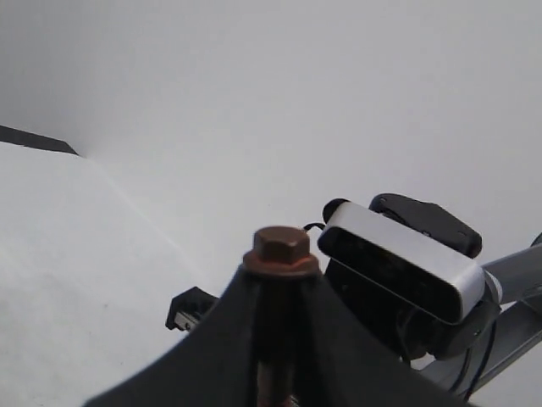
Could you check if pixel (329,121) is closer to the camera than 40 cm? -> No.
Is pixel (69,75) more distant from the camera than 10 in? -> Yes.
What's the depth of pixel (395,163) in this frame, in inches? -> About 26.8 in.
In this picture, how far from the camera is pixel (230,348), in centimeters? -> About 7.6 cm.
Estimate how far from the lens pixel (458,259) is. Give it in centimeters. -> About 19.3 cm.
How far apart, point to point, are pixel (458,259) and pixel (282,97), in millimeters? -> About 568 mm.
